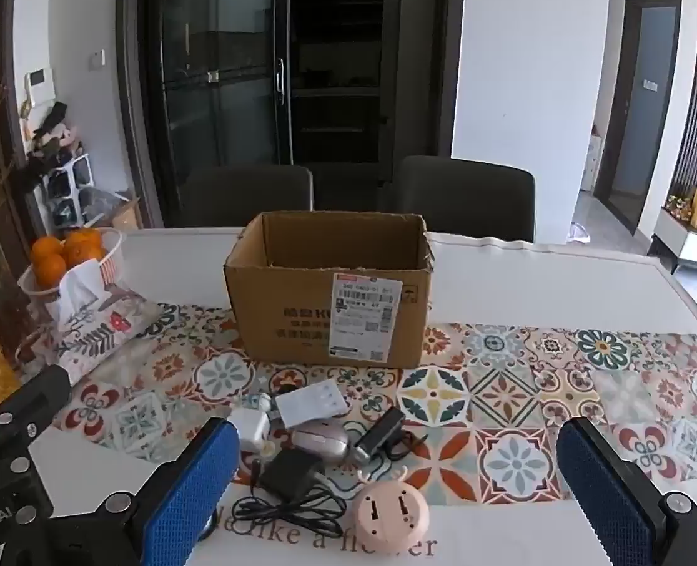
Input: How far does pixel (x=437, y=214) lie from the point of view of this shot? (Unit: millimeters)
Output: about 958 mm
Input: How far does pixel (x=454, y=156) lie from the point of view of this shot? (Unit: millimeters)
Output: about 1504 mm
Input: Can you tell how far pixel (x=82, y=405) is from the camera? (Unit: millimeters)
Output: about 442 mm
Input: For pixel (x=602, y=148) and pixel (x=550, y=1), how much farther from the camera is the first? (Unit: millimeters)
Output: about 1910 mm
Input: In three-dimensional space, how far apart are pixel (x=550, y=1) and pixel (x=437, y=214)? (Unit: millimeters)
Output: about 1088 mm
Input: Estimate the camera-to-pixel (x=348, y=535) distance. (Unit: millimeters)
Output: about 309 mm
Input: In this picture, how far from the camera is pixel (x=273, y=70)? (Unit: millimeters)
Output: about 1508 mm
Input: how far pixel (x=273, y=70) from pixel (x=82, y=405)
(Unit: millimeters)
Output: about 1539 mm
